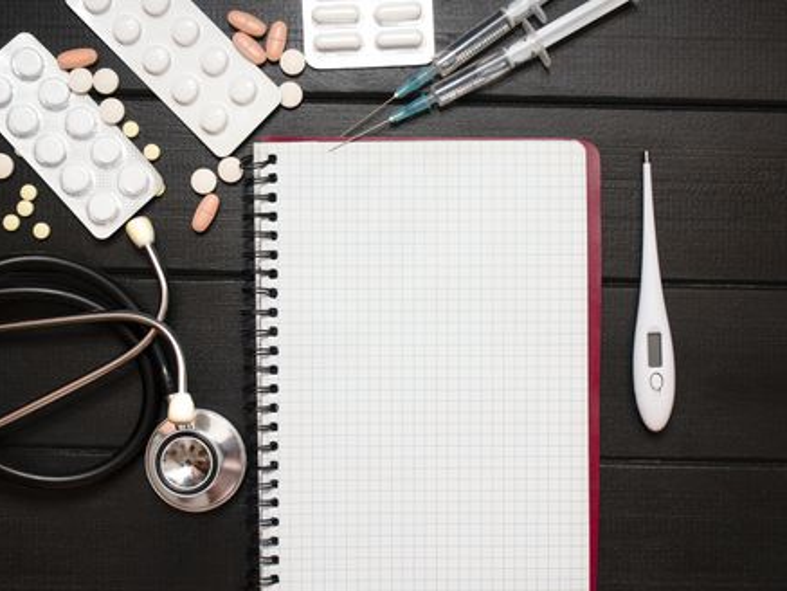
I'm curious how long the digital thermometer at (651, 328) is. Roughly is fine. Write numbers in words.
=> Five inches.
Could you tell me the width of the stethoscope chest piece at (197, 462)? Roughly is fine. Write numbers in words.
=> Two inches.
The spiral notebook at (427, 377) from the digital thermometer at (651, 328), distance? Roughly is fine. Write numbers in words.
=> Four inches.
